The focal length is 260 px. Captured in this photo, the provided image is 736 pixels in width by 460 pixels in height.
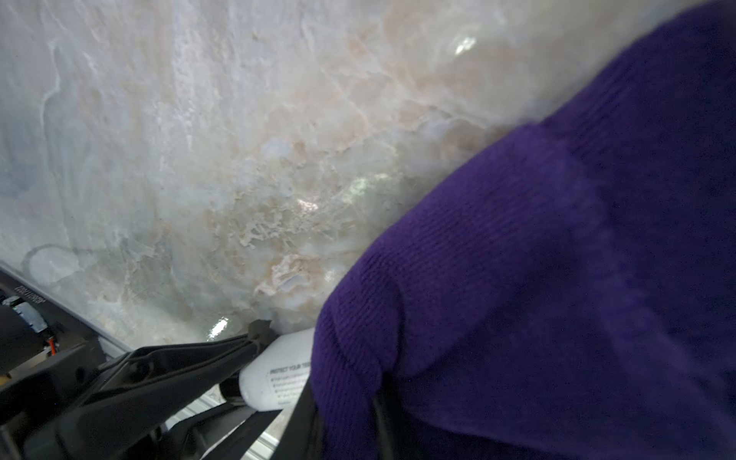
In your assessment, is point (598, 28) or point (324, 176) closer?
point (598, 28)

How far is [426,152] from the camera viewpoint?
0.09 m

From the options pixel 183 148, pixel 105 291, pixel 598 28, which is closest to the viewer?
pixel 598 28

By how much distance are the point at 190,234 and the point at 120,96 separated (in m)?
0.07

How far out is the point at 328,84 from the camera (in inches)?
3.50

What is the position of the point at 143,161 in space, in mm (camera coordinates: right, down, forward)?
(-112, -34, 137)

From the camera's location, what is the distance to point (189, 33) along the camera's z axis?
0.10 m

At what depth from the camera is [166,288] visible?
176 mm

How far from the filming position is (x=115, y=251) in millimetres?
182

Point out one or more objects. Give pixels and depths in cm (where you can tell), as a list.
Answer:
- cloth (538,279)
- tube (274,378): 12.4 cm

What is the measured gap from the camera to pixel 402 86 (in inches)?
3.20

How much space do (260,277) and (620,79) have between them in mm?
150

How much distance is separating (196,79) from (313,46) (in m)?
0.06

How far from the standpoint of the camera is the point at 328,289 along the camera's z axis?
124 millimetres

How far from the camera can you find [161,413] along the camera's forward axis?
0.369 feet

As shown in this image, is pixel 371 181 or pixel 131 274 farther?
pixel 131 274

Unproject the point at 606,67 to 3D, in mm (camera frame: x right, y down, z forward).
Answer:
(61, -37, 62)

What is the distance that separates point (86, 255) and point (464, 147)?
0.27 m
